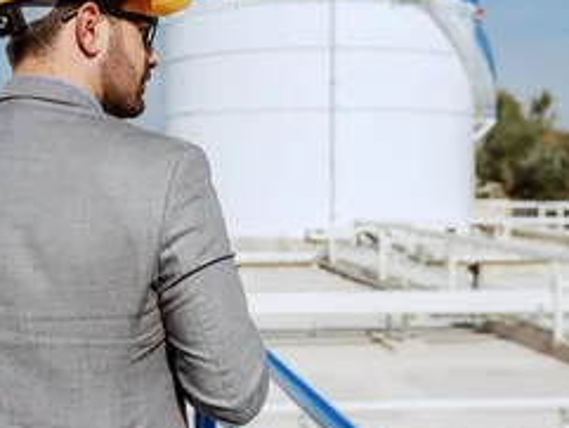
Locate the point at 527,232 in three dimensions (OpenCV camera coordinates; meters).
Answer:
(6.58, 0.48, 25.40)

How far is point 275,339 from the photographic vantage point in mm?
10699

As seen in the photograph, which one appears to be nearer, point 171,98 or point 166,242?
point 166,242

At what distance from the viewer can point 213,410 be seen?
122cm

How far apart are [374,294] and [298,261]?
9126 millimetres

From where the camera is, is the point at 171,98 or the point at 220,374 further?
the point at 171,98

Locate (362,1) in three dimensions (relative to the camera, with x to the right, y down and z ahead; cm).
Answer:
(179, -499, 2069)

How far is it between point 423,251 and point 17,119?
1619cm

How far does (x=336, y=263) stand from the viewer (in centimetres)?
1691

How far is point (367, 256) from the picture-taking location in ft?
56.3

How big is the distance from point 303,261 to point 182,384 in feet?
53.2

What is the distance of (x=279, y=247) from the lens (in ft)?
67.0

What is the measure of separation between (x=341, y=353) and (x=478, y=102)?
14666 mm

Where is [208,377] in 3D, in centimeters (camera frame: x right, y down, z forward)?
(-10, 22, 117)

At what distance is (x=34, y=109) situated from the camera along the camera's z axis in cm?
116

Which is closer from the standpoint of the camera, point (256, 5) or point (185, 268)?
point (185, 268)

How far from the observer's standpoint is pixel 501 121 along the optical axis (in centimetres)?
4312

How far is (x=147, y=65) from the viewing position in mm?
1367

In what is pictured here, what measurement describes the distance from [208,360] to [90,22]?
53cm

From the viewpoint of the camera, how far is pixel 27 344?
113cm

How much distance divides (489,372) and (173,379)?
8.20m
